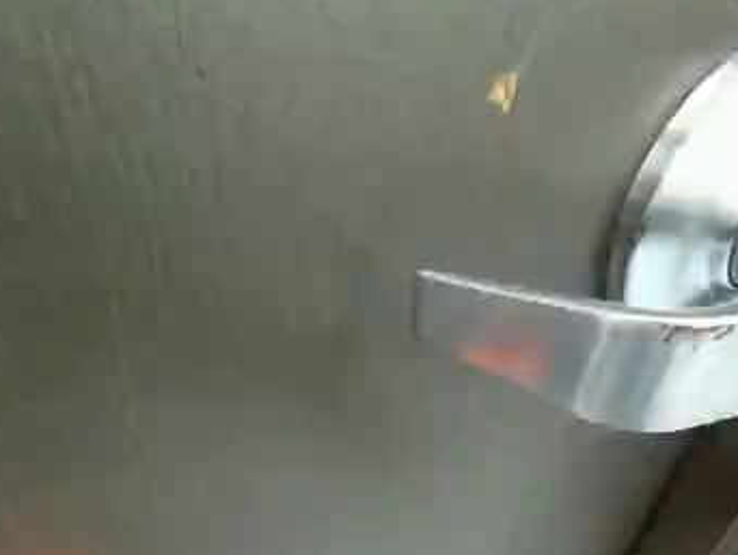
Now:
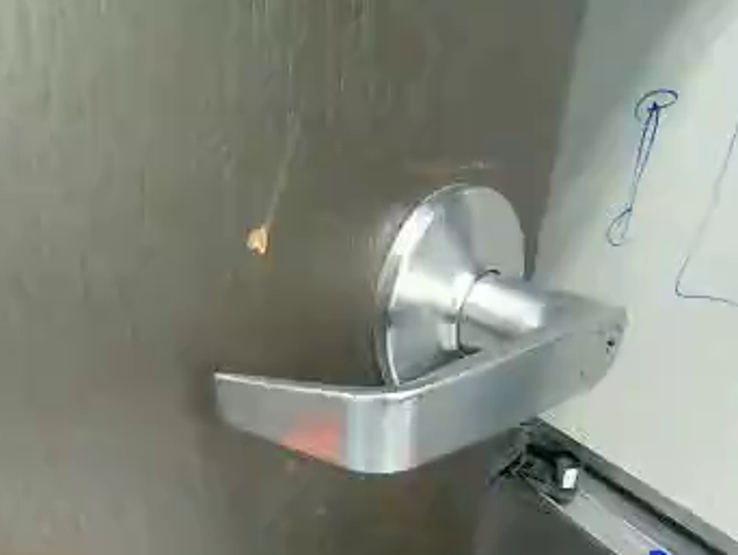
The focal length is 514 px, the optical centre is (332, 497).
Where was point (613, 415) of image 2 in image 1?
hidden
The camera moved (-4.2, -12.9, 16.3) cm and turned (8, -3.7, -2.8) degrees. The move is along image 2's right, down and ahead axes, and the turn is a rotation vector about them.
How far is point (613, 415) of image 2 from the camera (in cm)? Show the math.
Match in image 1: hidden, so can't triangulate
Estimated depth ≈ 64.6 cm
